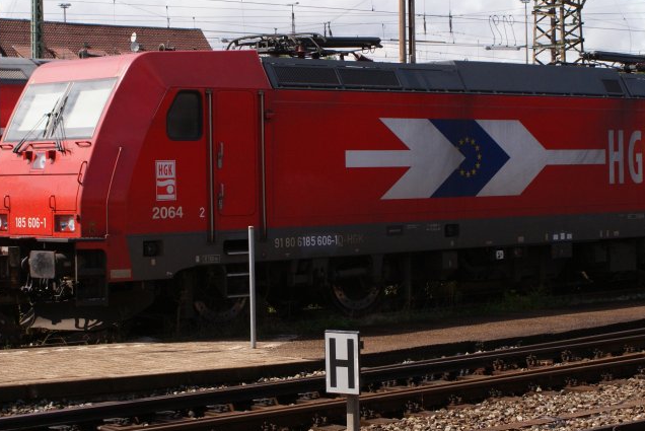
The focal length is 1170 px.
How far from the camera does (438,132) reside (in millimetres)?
17565

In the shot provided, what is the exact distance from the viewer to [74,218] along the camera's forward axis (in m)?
14.3

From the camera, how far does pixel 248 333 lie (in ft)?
51.4

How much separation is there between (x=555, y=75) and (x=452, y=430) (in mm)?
10630

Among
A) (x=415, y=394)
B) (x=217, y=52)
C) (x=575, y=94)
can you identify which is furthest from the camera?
(x=575, y=94)

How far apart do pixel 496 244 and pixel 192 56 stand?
595cm

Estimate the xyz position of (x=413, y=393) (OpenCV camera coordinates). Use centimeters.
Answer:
(83, 164, 1077)

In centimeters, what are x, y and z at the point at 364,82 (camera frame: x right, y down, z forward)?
(61, -192, 1685)

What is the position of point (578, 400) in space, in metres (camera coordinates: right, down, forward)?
(2.44, 1.76, 11.15)

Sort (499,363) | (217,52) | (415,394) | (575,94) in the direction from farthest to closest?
(575,94)
(217,52)
(499,363)
(415,394)

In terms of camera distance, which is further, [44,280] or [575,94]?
[575,94]

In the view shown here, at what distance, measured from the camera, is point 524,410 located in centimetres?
1074

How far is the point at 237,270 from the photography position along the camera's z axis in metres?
15.8

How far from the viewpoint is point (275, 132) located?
15894mm

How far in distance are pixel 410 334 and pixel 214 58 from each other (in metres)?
4.46

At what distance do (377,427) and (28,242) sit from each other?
671 centimetres

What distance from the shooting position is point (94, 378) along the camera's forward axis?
11391 millimetres

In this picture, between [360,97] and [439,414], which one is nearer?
[439,414]

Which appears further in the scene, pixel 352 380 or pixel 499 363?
pixel 499 363

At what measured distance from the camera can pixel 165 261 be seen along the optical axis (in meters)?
14.9

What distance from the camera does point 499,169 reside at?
60.0 ft

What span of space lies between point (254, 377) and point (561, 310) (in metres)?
7.52

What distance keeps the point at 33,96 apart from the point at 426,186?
227 inches
